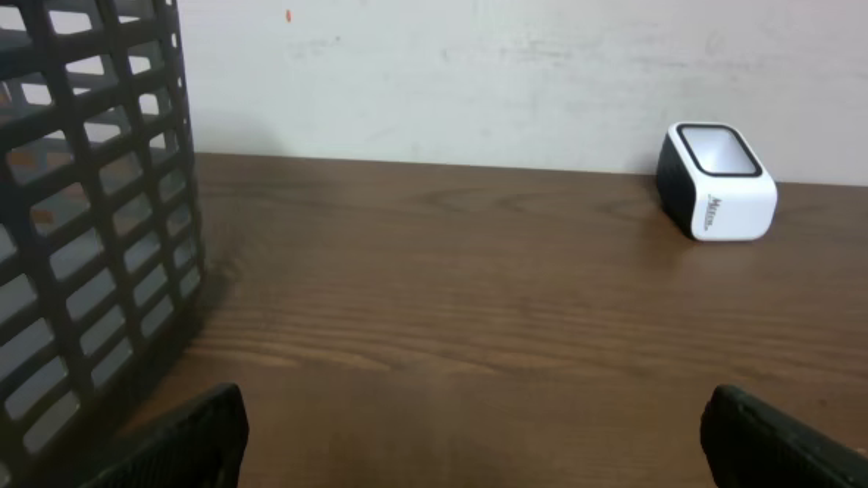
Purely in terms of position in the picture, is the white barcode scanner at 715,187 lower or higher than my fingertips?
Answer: Higher.
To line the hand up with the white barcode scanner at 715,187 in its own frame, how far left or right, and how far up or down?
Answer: Right: 23.2 cm and down: 8.1 cm.
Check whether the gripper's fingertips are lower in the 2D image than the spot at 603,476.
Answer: No.
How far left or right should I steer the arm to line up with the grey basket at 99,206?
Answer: Left: 17.2 cm.
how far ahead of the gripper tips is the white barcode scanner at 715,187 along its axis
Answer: 36.1 cm.
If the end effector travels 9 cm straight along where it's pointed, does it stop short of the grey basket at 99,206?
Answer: Yes.
